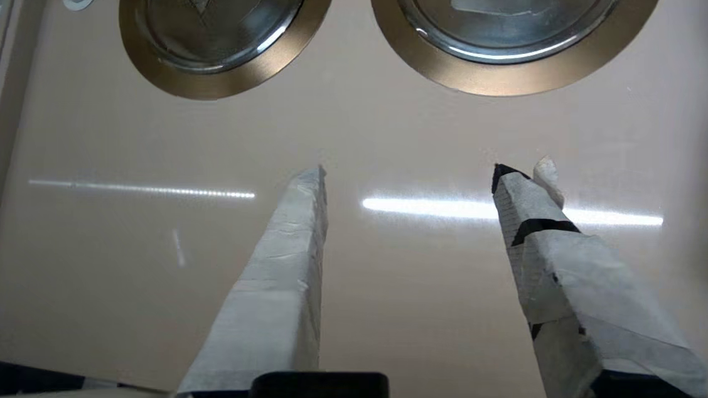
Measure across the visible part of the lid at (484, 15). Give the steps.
True size ~ 21.0 cm
Endpoints: (405, 15), (606, 15)
Size in the image = 606 - 405 = 201 px
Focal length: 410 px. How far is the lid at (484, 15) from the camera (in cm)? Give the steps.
Depth = focal length * true size / size in the image = 410 * 21.0 / 201 = 42.8 cm
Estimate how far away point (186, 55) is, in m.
0.525
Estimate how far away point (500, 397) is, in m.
0.366
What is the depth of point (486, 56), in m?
0.431
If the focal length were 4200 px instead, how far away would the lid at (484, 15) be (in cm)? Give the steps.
Depth = focal length * true size / size in the image = 4200 * 21.0 / 201 = 438.8 cm
